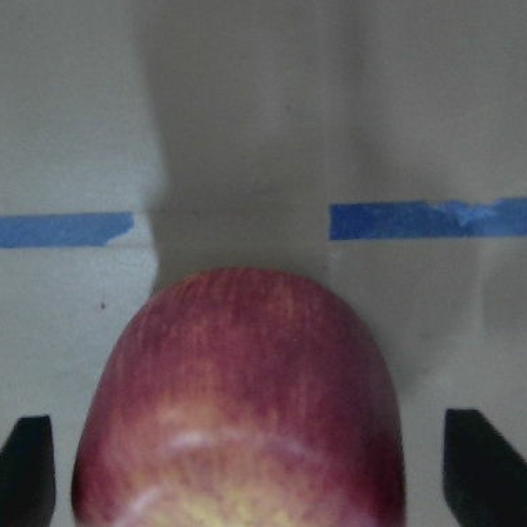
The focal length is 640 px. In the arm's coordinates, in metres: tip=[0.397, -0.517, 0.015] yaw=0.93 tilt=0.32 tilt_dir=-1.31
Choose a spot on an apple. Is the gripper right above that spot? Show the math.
Apple: pixel (236, 402)
Going straight down, the gripper lands at: (255, 376)
Error right in the picture ≈ 0.002 m
Error up in the picture ≈ 0.030 m, ignoring height (the point only appears below the landing spot because of the viewpoint)
Picture right, in the arm's axes = (cos(yaw), sin(yaw)) = (cos(0.93), sin(0.93)) = (0.598, 0.802)
Picture up, in the arm's axes = (-sin(yaw), cos(yaw)) = (-0.802, 0.598)
Move = error right · picture right + error up · picture up = 0.002 · (0.598, 0.802) + 0.030 · (-0.802, 0.598) = (-0.023, 0.020) m
New position = tip + move = (0.397, -0.517) + (-0.023, 0.020) = (0.374, -0.497) m
Length of the move = √((-0.023)² + 0.020²) = 0.030 m
Lined up (within 0.02 m)? 0.030 ≥ 0.02, so no
